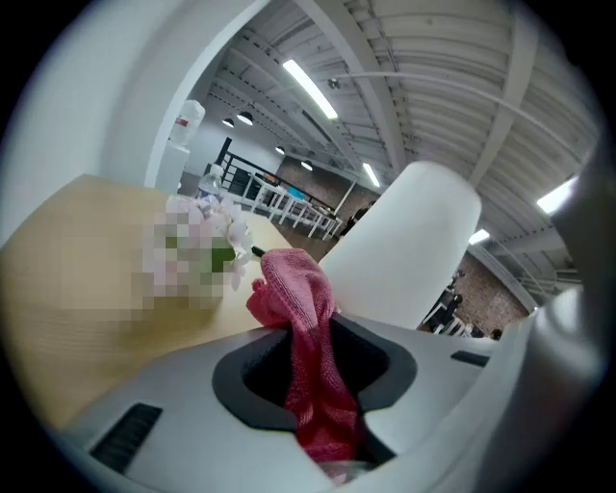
Looking through the camera, the surface at column 217, row 146 is about 4.05 metres away.
The image puts the surface at column 269, row 125 at a depth of 4.50 metres.
The depth offset of the surface at column 268, row 161 relative to the cloth at column 295, row 288 is 5.19 metres.
From the lens, the surface at column 290, row 111 is about 3.40 metres away.
In camera coordinates, the surface at column 315, row 134 has a depth of 4.20 metres.
The distance from the camera to the surface at column 361, row 146 is 3.58 metres.
The surface at column 211, row 142 has a depth from the camera of 3.85 metres.
